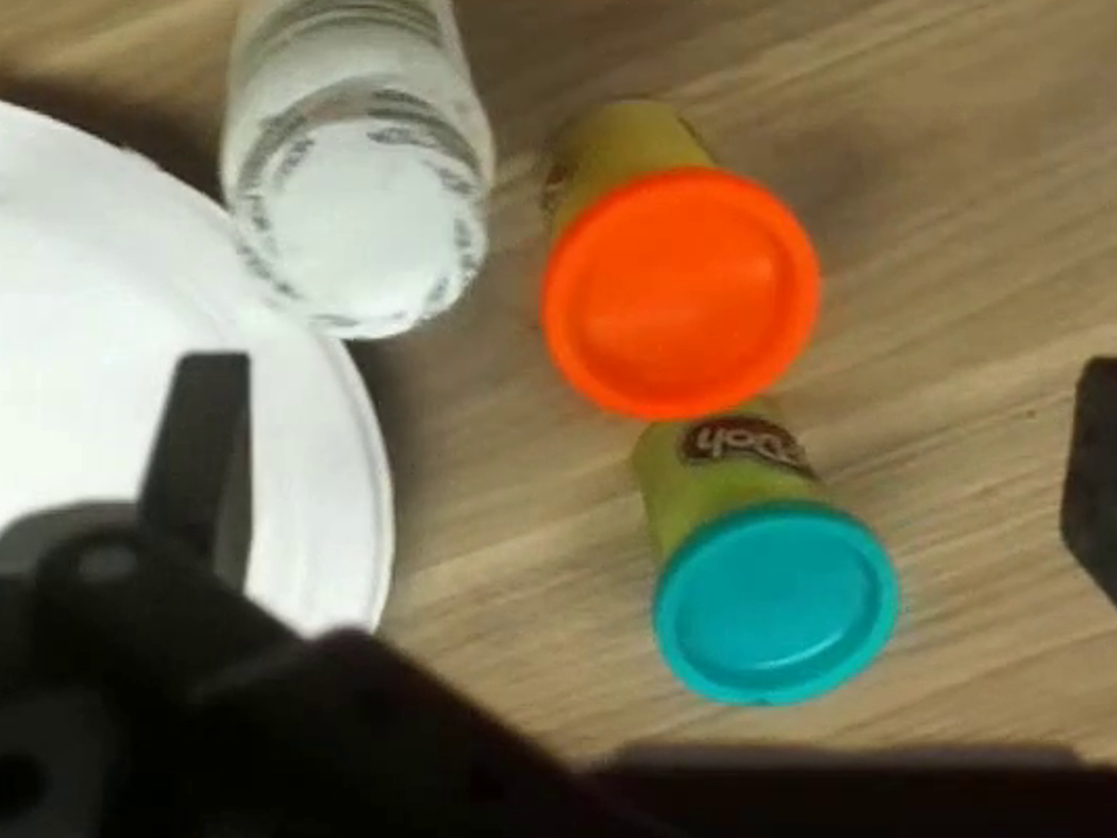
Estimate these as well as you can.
In the real world, how wide is the orange lid at pixel (680,264)? Answer in m. I'd put it at 0.051 m.
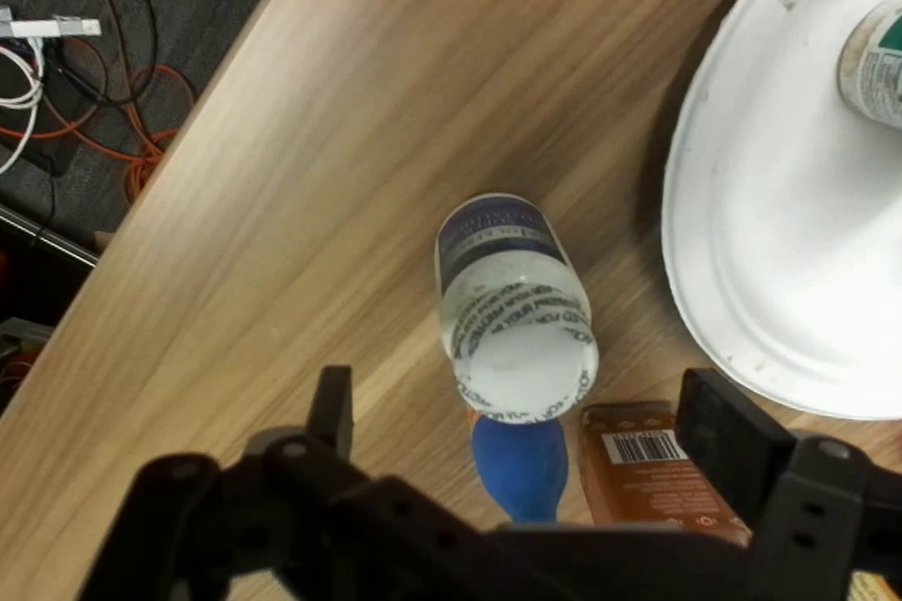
In the real world, how wide is the white bottle at pixel (516,315)? Answer in m. I'd put it at 0.043 m.
